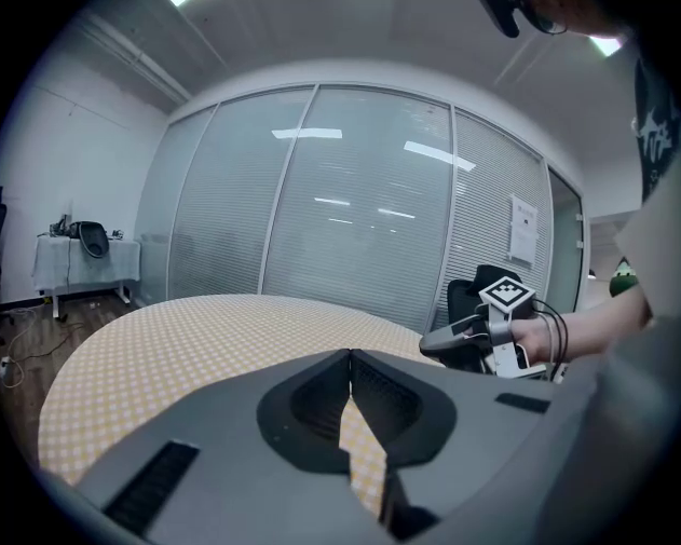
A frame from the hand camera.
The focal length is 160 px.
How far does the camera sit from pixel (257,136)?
98.4 cm
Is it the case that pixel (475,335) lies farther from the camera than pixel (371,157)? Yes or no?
No
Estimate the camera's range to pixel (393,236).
92.7 cm
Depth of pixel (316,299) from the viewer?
98.9 cm
